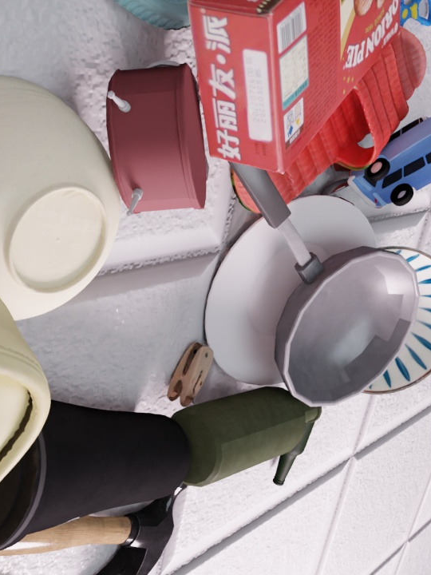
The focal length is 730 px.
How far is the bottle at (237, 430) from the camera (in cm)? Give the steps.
Edge pixels: (189, 447), (320, 413)
Actual size across the view ≈ 13.4 cm
Size in pixels = √((320 − 189)² + (447 − 413)²) = 135 px
Distance = focal length × actual size ÷ size in pixels = 730 × 13.4 ÷ 135 = 72.5 cm
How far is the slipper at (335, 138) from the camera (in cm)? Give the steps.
Edge pixels: (244, 206), (425, 53)
Actual size across the view ≈ 21.4 cm
Size in pixels = √((425 − 244)² + (206 − 53)²) = 237 px
Distance = focal length × actual size ÷ size in pixels = 730 × 21.4 ÷ 237 = 65.9 cm
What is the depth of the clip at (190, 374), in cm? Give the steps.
Edge pixels: (208, 346), (180, 404)
Actual size across the view ≈ 5.9 cm
Size in pixels = √((208 − 180)² + (404 − 346)²) = 64 px
Distance = focal length × actual size ÷ size in pixels = 730 × 5.9 ÷ 64 = 67.3 cm
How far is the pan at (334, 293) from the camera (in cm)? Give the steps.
Edge pixels: (262, 169), (314, 406)
Actual size across the view ≈ 22.6 cm
Size in pixels = √((314 − 262)² + (406 − 169)²) = 243 px
Distance = focal length × actual size ÷ size in pixels = 730 × 22.6 ÷ 243 = 67.9 cm
